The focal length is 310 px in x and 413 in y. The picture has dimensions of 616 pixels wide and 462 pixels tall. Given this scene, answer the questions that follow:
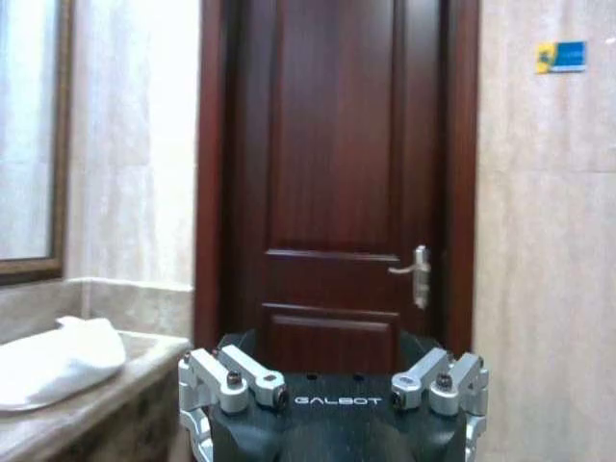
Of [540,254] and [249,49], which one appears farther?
[249,49]

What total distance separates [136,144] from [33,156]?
0.33 metres

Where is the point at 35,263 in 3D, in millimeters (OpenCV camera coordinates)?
(-714, 53, 798)

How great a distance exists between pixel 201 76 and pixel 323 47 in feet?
1.25

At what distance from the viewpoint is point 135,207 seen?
950mm

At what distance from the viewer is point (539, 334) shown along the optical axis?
81.0 cm

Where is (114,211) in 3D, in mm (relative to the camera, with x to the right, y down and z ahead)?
(-611, -56, 954)

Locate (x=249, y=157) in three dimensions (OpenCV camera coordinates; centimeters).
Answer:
(-20.4, -18.9, 101.1)

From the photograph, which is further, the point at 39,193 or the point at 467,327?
the point at 39,193

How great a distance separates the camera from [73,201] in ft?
3.06

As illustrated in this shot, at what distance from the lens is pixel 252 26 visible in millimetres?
1011

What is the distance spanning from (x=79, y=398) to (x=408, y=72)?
1.01 metres

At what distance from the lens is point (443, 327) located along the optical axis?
33.93 inches

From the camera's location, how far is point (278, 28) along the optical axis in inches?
39.53

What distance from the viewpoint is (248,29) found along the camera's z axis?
101.2 centimetres

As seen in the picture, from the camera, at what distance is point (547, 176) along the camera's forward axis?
826 mm

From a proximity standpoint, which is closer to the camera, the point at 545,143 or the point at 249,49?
the point at 545,143

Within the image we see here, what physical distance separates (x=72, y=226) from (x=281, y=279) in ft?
2.08

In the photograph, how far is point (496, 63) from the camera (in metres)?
0.85

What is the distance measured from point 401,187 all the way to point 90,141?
0.97 metres

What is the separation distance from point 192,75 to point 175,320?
1.813 feet
